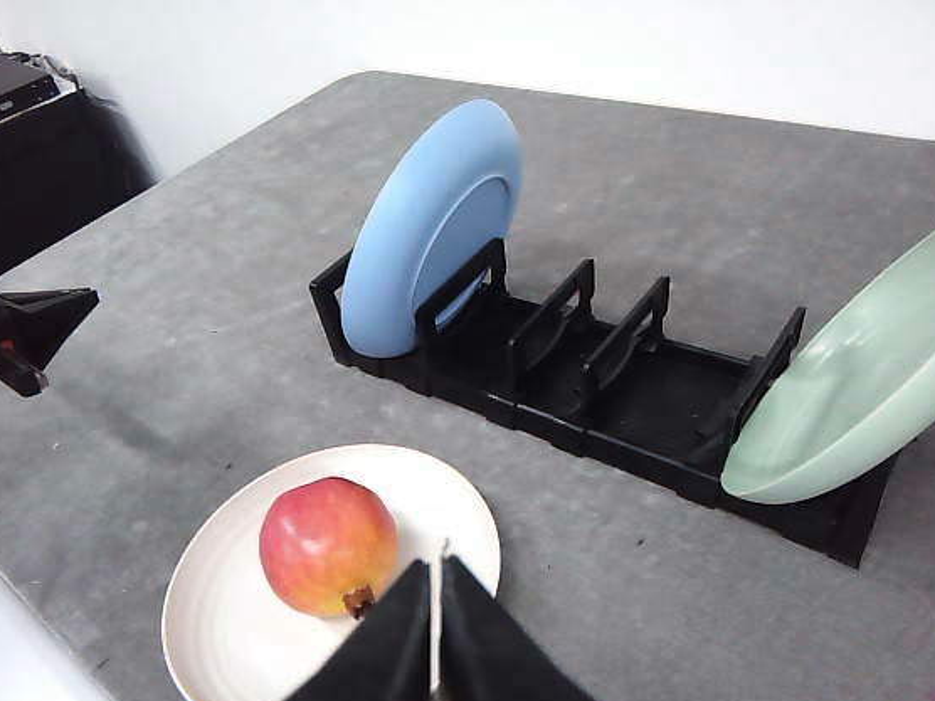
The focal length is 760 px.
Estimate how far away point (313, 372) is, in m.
0.623
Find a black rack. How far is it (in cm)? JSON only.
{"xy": [633, 399], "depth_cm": 52.7}
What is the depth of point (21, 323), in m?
0.491
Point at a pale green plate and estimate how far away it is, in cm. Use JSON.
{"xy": [873, 379], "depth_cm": 42.9}
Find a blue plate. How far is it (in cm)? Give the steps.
Position in the image: (446, 200)
Edge pixels: (344, 330), (511, 124)
Apparent span = √((511 - 344)² + (330 - 124)²) = 265 px
True span ≈ 17.9 cm
Depth = focal length · true span / apparent span = 760 · 17.9 / 265 = 51.3 cm
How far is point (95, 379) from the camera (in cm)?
67.2
